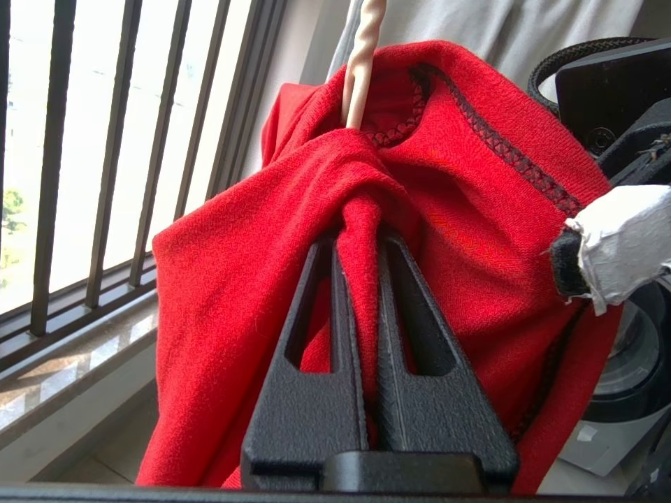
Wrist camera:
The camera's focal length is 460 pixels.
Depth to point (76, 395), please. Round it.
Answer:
about 84 centimeters
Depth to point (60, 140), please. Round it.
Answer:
about 70 centimeters
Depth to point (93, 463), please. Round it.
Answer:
about 98 centimeters
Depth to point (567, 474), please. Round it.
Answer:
about 146 centimeters
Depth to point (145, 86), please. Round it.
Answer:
about 89 centimeters
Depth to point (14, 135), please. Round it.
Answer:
about 67 centimeters
